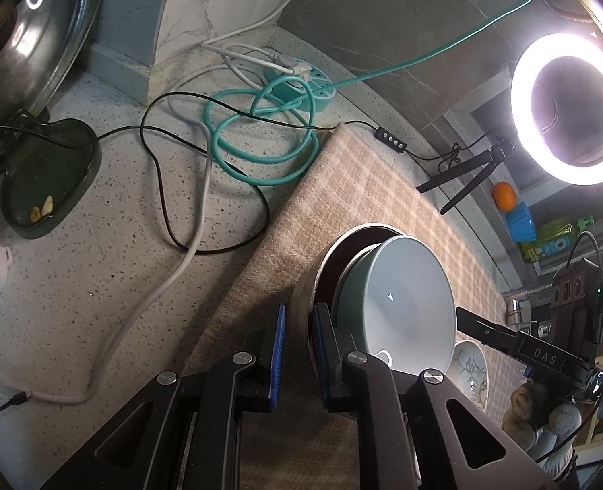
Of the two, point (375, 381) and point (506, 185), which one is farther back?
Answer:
Point (506, 185) is further.
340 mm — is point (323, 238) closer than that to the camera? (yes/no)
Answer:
Yes
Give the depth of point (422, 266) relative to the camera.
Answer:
About 155 mm from the camera.
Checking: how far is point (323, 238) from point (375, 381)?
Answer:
About 175 mm, straight-line.
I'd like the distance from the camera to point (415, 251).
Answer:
150 mm from the camera.
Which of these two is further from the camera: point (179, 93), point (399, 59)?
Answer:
Point (399, 59) is farther.
